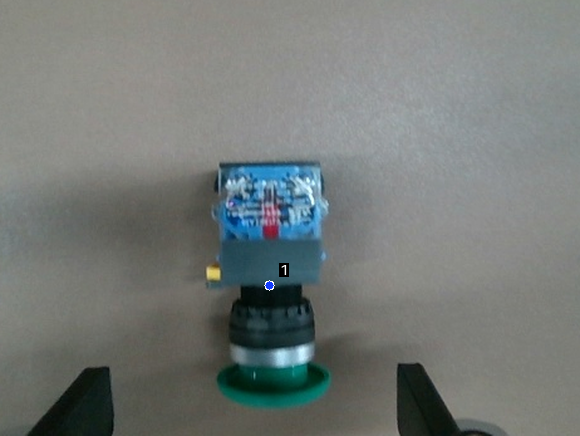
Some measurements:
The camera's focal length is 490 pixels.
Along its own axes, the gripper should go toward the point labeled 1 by 0.5 cm to the right and 3.2 cm up.
